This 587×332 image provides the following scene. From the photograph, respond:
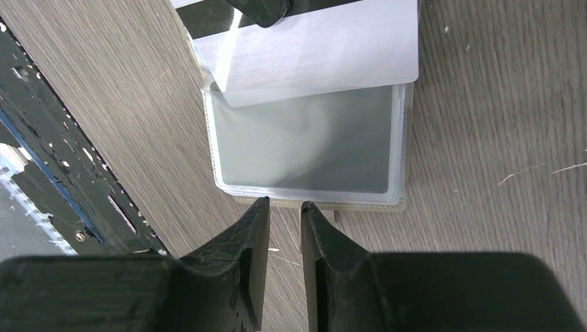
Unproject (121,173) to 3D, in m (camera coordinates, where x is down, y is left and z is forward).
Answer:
(0.003, 0.123, 0.217)

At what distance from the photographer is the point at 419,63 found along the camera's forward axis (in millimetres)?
129

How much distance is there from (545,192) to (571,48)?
0.065 metres

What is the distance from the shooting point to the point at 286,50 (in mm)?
115

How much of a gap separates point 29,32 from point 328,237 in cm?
21.6

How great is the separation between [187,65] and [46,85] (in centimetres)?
11.1

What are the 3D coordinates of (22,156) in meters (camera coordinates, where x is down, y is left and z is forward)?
(-0.010, 0.211, 0.234)

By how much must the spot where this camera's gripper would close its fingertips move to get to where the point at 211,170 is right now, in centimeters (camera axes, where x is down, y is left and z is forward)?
(-1.8, 4.7, 4.3)

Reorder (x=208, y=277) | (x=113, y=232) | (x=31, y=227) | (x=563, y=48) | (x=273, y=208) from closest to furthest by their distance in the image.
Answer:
(x=208, y=277) < (x=563, y=48) < (x=273, y=208) < (x=113, y=232) < (x=31, y=227)

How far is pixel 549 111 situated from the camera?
125 mm

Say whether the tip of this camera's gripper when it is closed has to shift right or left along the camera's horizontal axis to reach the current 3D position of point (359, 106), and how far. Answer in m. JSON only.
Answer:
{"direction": "right", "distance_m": 0.032}

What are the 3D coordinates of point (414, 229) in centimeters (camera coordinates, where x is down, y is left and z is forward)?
(3.5, -7.2, 17.2)

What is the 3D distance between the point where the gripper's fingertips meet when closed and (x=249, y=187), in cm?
2.2

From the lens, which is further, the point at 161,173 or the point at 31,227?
the point at 31,227

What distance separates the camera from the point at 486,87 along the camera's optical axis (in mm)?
127

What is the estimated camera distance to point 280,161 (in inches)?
5.77

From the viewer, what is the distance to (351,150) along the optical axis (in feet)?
0.441

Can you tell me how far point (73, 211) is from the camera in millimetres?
250

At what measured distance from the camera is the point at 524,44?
116mm

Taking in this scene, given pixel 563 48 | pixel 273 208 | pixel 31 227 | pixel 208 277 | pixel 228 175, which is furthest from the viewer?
pixel 31 227

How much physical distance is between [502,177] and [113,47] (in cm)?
21.6

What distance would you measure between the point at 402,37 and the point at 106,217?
0.255 meters

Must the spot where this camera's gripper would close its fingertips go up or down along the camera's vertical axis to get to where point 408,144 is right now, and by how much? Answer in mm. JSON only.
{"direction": "up", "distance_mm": 31}

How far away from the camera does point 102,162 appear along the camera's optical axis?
0.217 m

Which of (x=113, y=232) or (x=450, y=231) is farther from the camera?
(x=113, y=232)

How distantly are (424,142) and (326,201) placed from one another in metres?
0.056

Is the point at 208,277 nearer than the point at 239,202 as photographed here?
Yes
